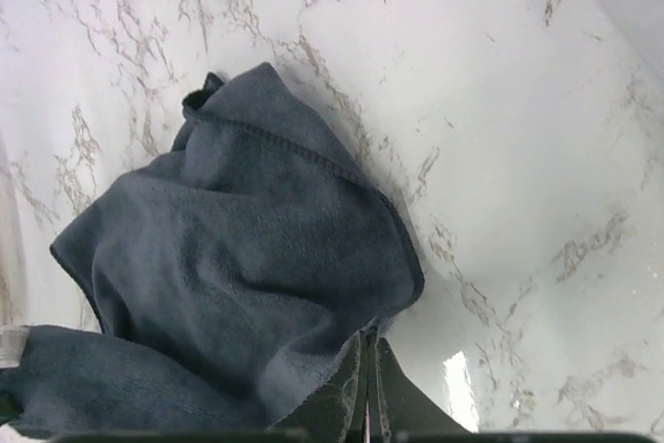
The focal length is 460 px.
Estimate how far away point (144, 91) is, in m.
0.333
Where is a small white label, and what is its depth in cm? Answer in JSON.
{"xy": [17, 335], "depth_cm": 25.2}
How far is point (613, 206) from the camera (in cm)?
19.8
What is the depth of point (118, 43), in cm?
34.1
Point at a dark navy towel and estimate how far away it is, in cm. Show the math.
Position in the image: (231, 262)
Endpoints: (50, 435), (348, 154)
Apparent size = sqrt((348 - 50)^2 + (435 - 154)^2) = 410 px
Actual size: about 22.3 cm
Distance from the camera = focal length * actual size / apparent size = 460 * 22.3 / 410 = 25.0 cm
